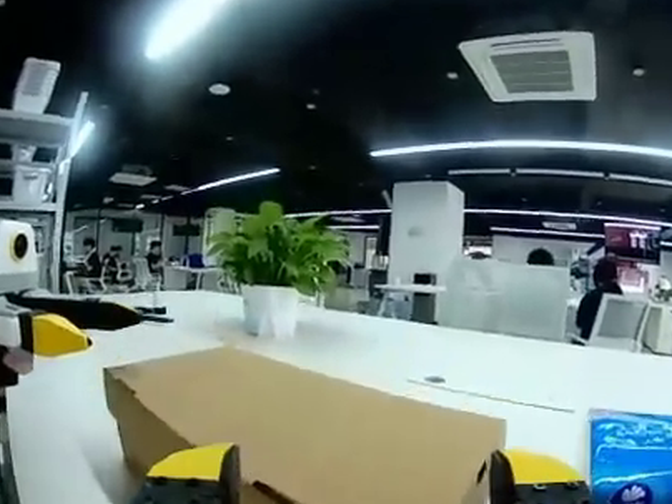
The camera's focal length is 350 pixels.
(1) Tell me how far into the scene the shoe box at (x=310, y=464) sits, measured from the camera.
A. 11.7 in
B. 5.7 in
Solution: B
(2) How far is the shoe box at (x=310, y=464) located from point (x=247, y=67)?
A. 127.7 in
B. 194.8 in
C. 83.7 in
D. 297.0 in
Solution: A
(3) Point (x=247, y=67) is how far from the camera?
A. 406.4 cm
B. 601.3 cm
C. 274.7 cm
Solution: C
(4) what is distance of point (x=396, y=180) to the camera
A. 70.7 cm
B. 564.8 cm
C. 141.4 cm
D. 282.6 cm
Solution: B
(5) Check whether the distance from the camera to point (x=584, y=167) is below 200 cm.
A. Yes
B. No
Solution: B
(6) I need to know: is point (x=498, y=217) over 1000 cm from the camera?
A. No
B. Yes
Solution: A
